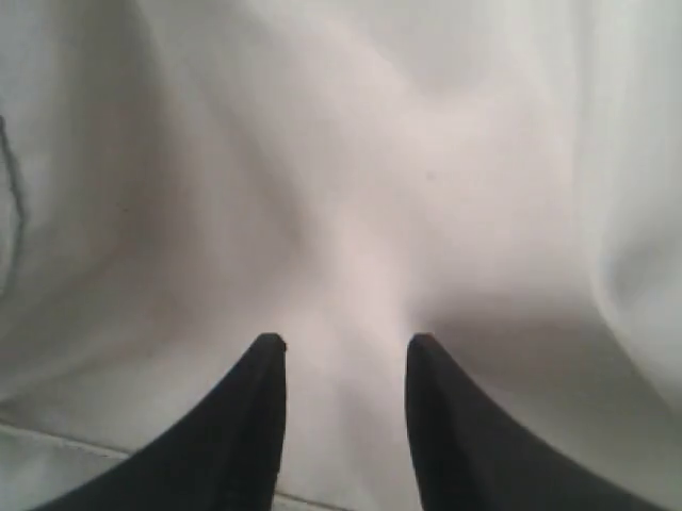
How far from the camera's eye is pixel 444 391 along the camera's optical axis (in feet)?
0.302

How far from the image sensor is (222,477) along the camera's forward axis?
0.231 ft

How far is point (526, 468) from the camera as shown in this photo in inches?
2.70

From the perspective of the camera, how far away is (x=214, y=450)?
7.3 cm

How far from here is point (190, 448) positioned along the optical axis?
0.242 ft

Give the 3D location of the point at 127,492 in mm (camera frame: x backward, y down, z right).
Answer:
(-63, 31, -25)

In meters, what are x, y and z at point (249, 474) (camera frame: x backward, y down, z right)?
(-0.091, 0.042, -0.015)

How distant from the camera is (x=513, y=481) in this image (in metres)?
0.065

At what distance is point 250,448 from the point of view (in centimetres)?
9.1

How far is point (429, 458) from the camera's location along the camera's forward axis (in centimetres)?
10.4

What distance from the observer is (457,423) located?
8.5 cm
